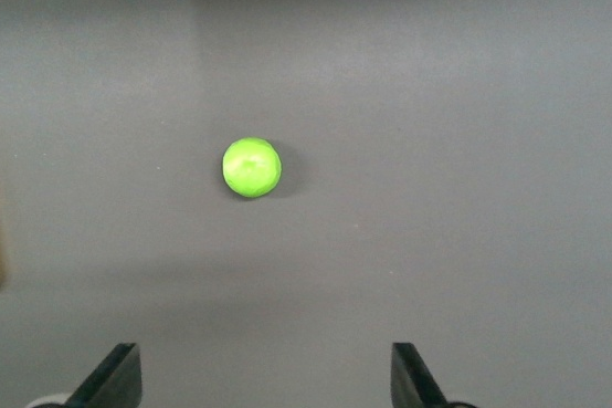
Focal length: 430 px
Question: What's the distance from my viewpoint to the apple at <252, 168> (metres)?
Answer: 0.533 m

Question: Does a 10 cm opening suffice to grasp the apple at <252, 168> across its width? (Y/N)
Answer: Y

